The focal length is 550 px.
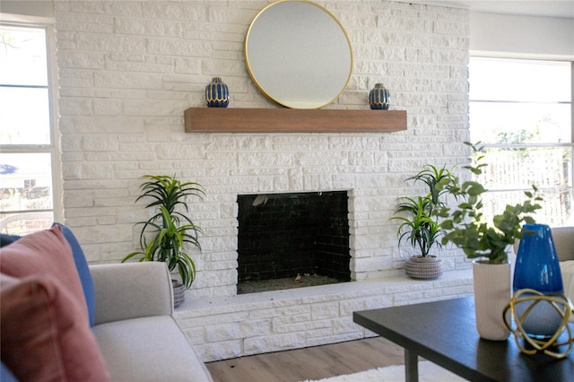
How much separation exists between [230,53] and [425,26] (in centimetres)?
154

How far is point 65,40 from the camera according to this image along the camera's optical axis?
124 inches

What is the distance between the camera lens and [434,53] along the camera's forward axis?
4.12 metres

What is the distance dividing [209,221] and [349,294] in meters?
1.02

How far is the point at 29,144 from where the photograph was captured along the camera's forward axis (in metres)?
3.31

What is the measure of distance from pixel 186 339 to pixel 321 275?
238 centimetres

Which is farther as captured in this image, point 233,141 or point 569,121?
point 569,121

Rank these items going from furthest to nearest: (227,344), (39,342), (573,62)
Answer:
1. (573,62)
2. (227,344)
3. (39,342)

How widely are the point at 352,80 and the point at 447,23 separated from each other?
3.14 feet

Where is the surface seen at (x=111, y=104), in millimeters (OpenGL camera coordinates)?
(-1045, 516, -3260)

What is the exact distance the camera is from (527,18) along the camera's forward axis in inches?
179

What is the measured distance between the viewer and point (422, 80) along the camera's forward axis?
13.4 feet

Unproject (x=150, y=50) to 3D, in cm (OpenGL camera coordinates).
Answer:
(-83, 86, -334)

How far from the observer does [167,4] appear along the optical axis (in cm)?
337

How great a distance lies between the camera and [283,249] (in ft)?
13.4

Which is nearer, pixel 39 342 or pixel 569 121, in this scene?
pixel 39 342

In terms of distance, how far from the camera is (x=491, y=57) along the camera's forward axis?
15.1 ft

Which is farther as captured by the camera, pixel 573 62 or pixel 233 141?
pixel 573 62

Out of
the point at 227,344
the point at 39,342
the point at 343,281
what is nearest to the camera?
the point at 39,342

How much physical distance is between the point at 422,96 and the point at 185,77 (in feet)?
5.82

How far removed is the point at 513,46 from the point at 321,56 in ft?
6.00

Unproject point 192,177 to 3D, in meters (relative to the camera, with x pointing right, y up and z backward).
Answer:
(-0.59, 0.08, -3.43)

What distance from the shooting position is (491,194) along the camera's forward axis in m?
4.61
